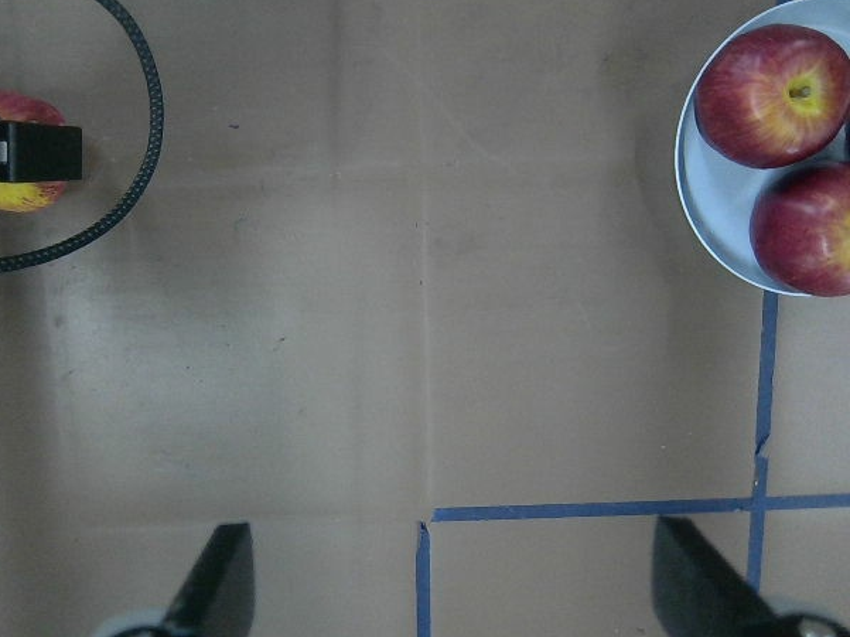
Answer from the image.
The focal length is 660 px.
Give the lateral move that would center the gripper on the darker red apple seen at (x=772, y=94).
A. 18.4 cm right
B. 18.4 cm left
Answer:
A.
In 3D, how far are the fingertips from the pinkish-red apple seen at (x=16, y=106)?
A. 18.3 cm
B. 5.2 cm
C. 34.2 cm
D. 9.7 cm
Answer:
C.
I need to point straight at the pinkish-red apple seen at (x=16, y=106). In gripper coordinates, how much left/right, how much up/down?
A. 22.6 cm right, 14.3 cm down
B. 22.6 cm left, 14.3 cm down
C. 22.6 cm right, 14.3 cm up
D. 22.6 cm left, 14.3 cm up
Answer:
D.
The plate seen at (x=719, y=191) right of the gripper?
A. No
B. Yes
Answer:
B.
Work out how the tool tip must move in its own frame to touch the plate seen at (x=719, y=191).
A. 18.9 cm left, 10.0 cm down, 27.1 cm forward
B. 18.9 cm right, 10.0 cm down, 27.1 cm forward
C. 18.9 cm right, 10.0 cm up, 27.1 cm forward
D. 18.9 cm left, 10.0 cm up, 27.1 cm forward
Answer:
C.
